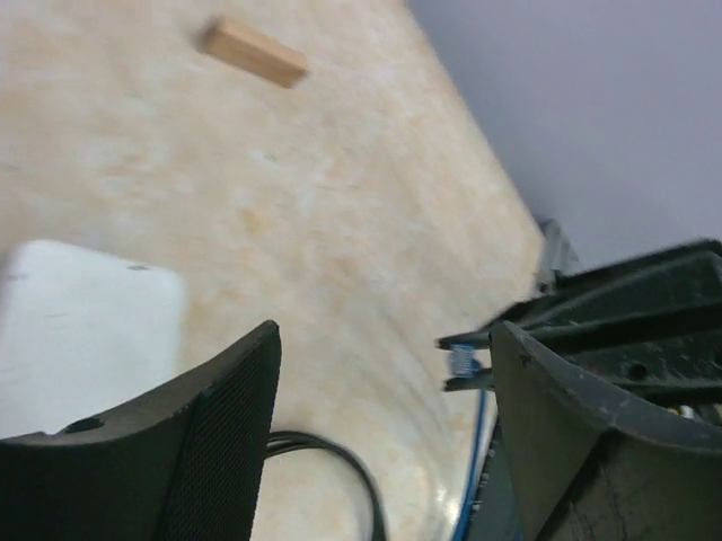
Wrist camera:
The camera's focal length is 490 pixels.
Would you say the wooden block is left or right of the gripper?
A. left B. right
A
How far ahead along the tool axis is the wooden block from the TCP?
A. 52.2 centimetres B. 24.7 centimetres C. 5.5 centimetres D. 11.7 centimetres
B
